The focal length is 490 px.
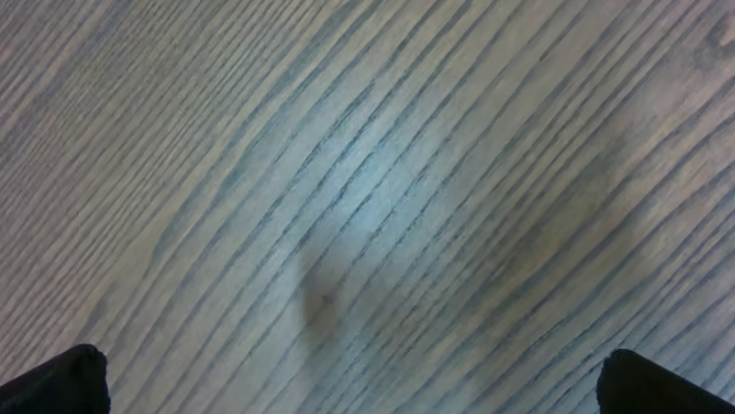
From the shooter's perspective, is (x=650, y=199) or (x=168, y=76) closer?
(x=650, y=199)

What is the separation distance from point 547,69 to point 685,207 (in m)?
0.072

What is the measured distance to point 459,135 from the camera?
0.193 meters

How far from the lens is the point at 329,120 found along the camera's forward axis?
201mm

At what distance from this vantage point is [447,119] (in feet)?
0.635

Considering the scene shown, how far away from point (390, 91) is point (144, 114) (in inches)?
4.29

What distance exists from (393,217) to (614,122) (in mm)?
91

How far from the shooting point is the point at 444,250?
194 mm

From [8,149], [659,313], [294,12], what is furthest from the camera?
[8,149]

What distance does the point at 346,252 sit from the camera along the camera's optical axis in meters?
0.200

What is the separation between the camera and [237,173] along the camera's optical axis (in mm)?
207

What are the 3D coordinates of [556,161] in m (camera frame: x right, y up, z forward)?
(0.072, 0.017, 0.187)

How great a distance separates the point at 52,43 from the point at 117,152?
0.203 feet

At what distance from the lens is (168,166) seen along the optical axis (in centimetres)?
21.3

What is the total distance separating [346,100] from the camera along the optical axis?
0.200 metres

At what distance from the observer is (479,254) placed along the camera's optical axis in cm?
19.2

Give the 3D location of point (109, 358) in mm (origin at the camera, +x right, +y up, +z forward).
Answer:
(-114, -67, 217)

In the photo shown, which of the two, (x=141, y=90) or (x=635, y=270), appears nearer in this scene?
(x=635, y=270)

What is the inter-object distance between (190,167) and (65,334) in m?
0.095

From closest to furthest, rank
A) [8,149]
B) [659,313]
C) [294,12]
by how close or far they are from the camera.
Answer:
1. [659,313]
2. [294,12]
3. [8,149]

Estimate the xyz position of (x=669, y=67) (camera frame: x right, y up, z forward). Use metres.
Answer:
(0.112, 0.052, 0.181)

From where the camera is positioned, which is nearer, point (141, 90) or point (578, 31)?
point (578, 31)
